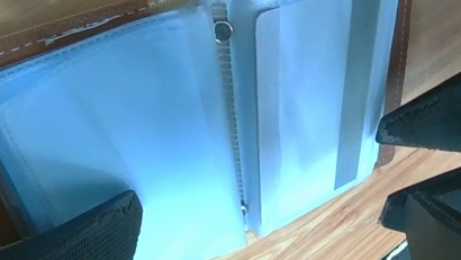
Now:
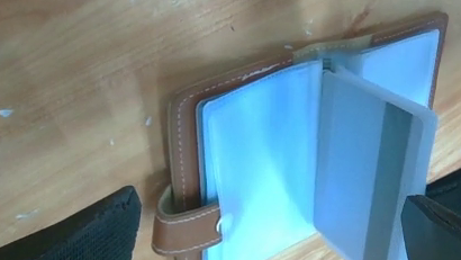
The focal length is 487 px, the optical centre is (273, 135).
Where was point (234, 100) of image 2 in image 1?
[40, 75]
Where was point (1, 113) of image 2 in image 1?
out of view
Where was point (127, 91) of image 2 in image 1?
out of view
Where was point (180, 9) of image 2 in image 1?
out of view
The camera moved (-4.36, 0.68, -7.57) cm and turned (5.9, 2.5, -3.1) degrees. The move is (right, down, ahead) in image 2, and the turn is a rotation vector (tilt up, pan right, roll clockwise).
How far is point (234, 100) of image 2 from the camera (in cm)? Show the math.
Match in image 1: (40, 75)
Lens distortion: small
Without the rotation = (40, 75) rotated by (-5.9, -2.5, 3.1) degrees = (18, 111)
Disparity in x = 18 − 234 = -216 px
Pixels from centre = 18 − 273 = -255 px
Depth = (focal length × move right − pixels from centre × move ahead) / disparity = (487 × (-4.36) − (-255) × (-7.57)) / (-216) = (-2123.32 − 1930.35) / (-216) = -4053.67 / (-216) = 18.8 cm
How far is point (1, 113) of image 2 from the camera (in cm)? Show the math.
Match in image 1: out of view, so can't triangulate
Estimated depth ≈ 14.9 cm
